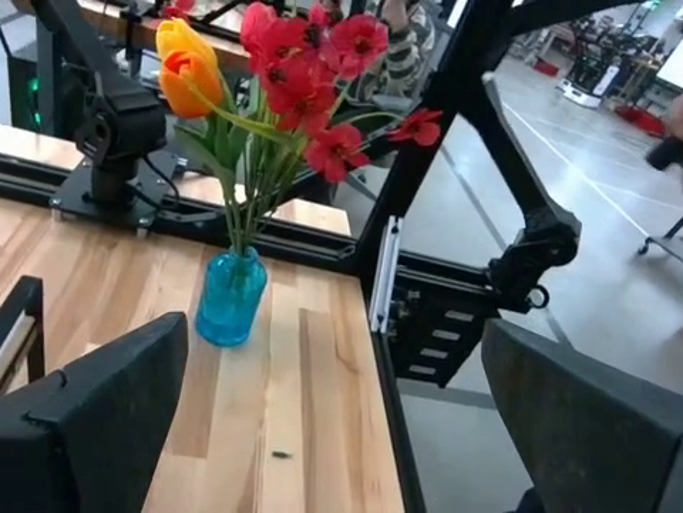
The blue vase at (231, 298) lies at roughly 46.3 cm from the camera.
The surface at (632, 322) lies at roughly 277.7 cm from the camera.
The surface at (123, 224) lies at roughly 57.4 cm from the camera.
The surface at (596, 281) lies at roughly 305.0 cm from the camera.
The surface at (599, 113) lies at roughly 566.0 cm from the camera.
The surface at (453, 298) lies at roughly 71.1 cm from the camera.
